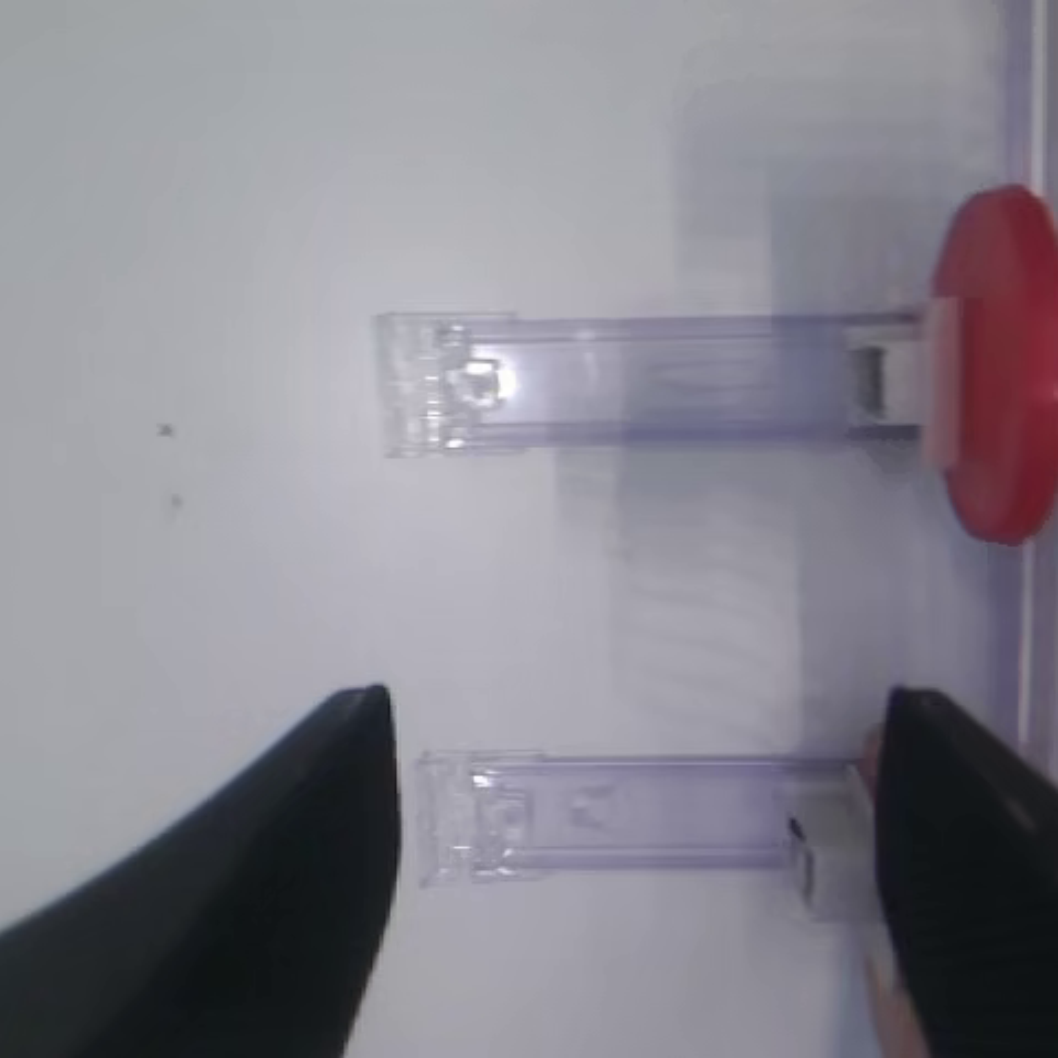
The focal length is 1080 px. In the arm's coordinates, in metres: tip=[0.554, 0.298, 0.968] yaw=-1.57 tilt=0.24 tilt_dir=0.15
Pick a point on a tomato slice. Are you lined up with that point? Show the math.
Tomato slice: at (1006, 364)
Going straight down, the gripper lands at: (655, 491)
Offset right in the picture ≈ 0.074 m
Offset up in the picture ≈ 0.037 m
Picture right, in the arm's axes = (cos(yaw), sin(yaw)) = (cos(-1.57), sin(-1.57)) = (0.001, -1.000)
Picture up, in the arm's axes = (-sin(yaw), cos(yaw)) = (1.000, 0.001)
Move = offset right · picture right + offset up · picture up = 0.074 · (0.001, -1.000) + 0.037 · (1.000, 0.001) = (0.037, -0.074) m
Target = tip + move = (0.554, 0.298) + (0.037, -0.074) = (0.591, 0.224) m
Distance to move = √(0.037² + (-0.074)²) = 0.083 m
Lined up (within 0.02 m)? 0.083 ≥ 0.02, so no
